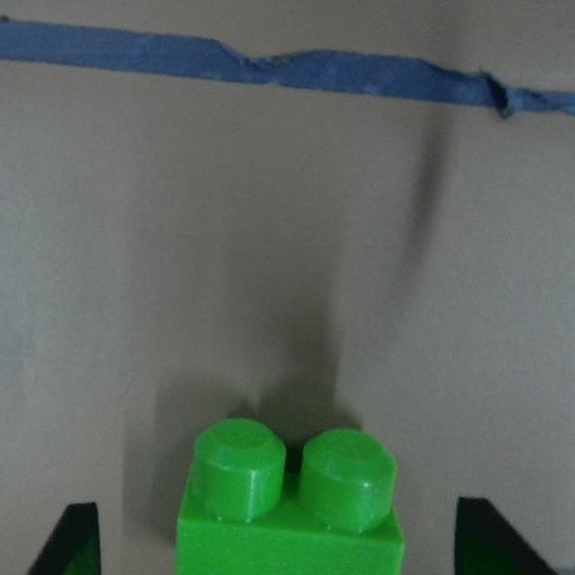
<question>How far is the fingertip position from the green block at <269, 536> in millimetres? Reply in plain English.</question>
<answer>The separation between the fingertips and the green block at <269, 536> measures 6mm.</answer>
